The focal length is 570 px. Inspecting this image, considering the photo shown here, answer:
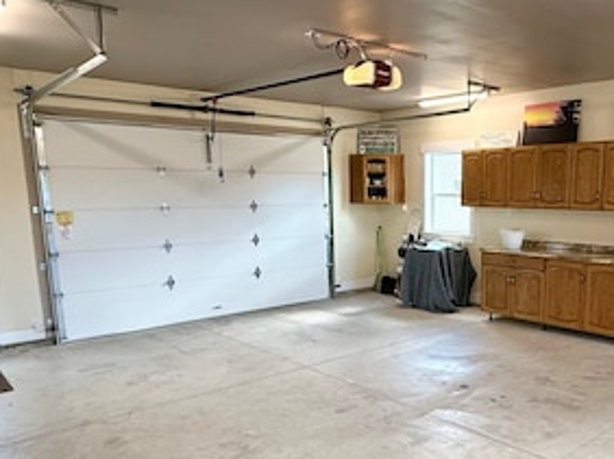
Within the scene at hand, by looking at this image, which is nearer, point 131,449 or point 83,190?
point 131,449

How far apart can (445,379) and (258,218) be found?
3880 millimetres

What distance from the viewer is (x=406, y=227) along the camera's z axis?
848cm

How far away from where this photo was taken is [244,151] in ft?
24.9

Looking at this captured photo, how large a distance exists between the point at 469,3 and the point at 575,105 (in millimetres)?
3059

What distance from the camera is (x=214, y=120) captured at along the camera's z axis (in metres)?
7.41

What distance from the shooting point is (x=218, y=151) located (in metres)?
7.44

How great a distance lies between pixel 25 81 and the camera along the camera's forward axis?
6374mm

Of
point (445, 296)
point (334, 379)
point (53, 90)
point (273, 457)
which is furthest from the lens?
point (445, 296)

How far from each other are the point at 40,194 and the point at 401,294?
4214mm

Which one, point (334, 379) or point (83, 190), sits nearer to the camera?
point (334, 379)

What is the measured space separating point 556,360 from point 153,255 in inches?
184

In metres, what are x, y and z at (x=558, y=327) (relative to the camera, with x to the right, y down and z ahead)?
(2.85, 1.10, 5.85)

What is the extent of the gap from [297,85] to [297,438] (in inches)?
168

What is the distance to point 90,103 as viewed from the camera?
21.9 feet

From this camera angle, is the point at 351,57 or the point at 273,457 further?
the point at 351,57

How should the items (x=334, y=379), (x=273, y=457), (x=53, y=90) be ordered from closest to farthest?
1. (x=273, y=457)
2. (x=334, y=379)
3. (x=53, y=90)

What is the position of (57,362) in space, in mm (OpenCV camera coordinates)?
(-2210, 1282, 5764)

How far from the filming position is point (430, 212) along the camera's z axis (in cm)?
809

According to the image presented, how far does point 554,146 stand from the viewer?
5.89m

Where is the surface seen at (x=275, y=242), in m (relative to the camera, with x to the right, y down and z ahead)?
(-0.32, 0.22, 7.86)

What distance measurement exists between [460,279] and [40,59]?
5038mm

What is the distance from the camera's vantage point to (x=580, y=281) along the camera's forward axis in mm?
5472
